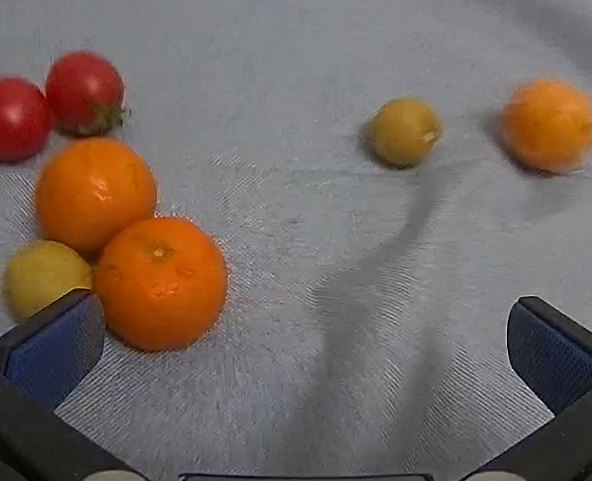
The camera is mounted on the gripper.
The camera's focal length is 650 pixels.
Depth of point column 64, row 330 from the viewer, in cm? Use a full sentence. The depth of point column 64, row 330 is 11.2 centimeters.
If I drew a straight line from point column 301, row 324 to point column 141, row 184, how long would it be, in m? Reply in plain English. Straight-line distance, point column 301, row 324 to point column 141, row 184: 0.061 meters.
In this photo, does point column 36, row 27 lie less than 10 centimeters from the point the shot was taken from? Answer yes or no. no
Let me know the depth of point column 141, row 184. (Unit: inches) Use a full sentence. The range from the camera to point column 141, row 184 is 7.3 inches.
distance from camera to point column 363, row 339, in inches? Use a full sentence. Point column 363, row 339 lies at roughly 7.1 inches from the camera.
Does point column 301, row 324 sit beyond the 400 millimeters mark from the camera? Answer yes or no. no
